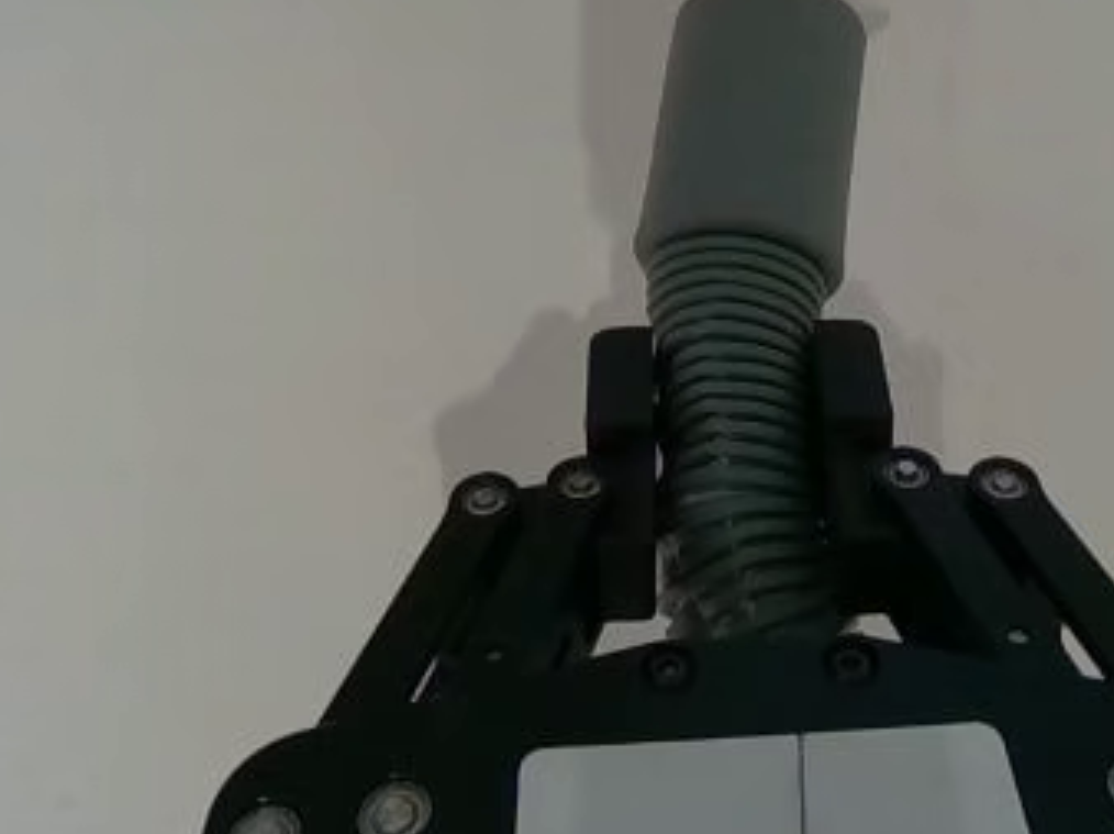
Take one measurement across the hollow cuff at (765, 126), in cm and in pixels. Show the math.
Actual size ≈ 2.7 cm
Edges: (660, 110), (855, 140)
Size in pixels = √((855 − 660)² + (140 − 110)²) = 197 px
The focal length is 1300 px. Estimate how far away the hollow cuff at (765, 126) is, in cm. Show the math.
Distance = focal length × actual size ÷ size in pixels = 1300 × 2.7 ÷ 197 = 17.8 cm
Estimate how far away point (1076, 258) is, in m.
0.251
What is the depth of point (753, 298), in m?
0.166
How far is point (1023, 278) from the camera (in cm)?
24.8
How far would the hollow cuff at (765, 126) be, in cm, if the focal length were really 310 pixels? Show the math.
Distance = focal length × actual size ÷ size in pixels = 310 × 2.7 ÷ 197 = 4.2 cm
